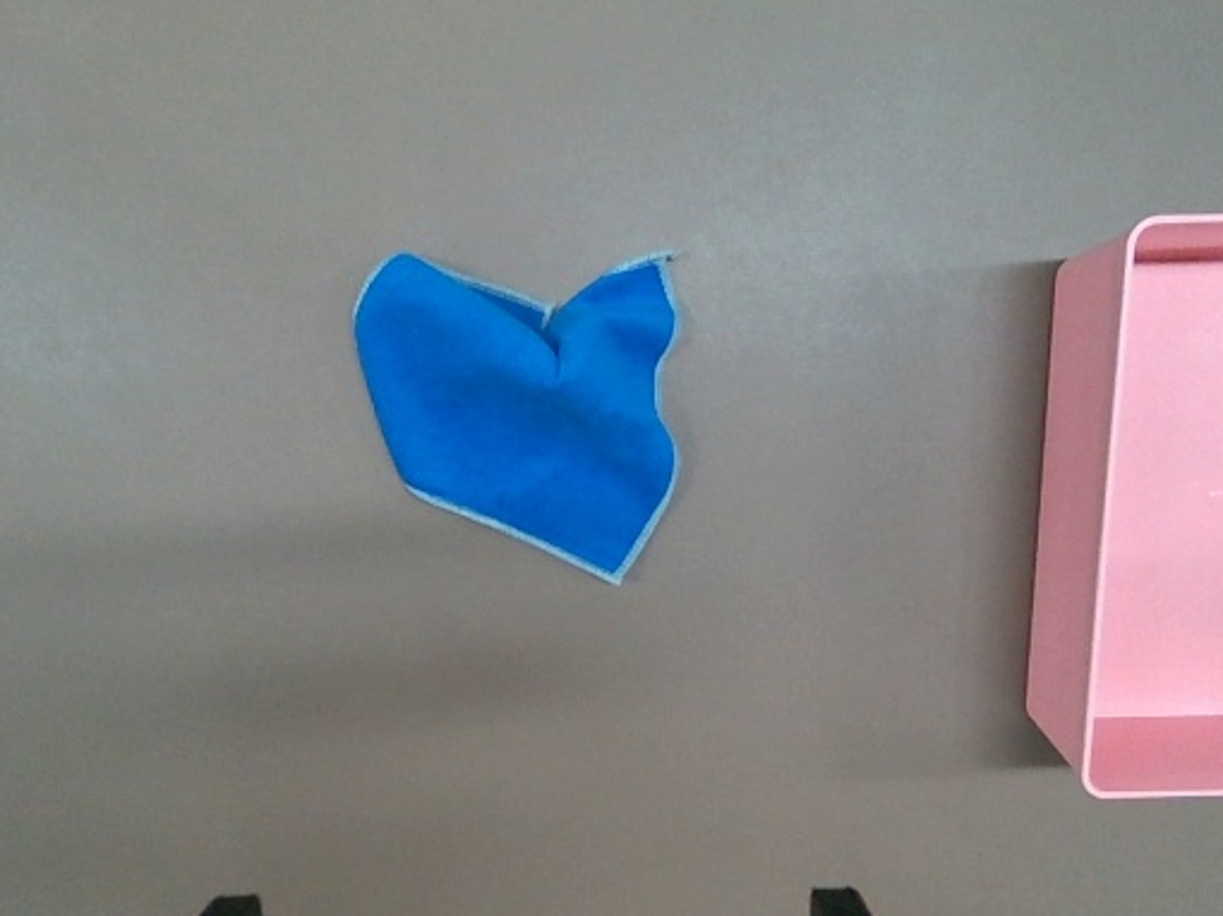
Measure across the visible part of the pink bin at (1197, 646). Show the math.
Real span ≈ 32.2 cm
Edges: (1195, 217), (1195, 792)
Span in pixels = 792 − 217 = 575 px
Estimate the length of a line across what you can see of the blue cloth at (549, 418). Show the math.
Real span ≈ 17.8 cm
Edges: (376, 417), (659, 419)
Span in pixels = √((659 − 376)² + (419 − 417)²) = 283 px
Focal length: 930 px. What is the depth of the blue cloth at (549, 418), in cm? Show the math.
Depth = focal length × real span ÷ span in pixels = 930 × 17.8 ÷ 283 = 58.5 cm
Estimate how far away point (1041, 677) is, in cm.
59.6
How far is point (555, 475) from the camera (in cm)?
60.3
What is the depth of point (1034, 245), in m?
0.567
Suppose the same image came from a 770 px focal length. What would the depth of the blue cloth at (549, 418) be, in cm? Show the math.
Depth = focal length × real span ÷ span in pixels = 770 × 17.8 ÷ 283 = 48.4 cm
